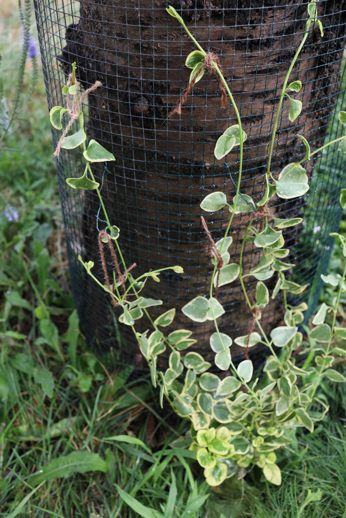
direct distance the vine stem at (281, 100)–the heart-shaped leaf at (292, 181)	0.100 metres.
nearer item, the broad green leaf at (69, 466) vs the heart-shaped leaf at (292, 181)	The heart-shaped leaf.
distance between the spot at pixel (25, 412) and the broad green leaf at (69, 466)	0.152 metres.
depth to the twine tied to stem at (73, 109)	0.675 metres.
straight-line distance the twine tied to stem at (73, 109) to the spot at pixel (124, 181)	0.205 metres.
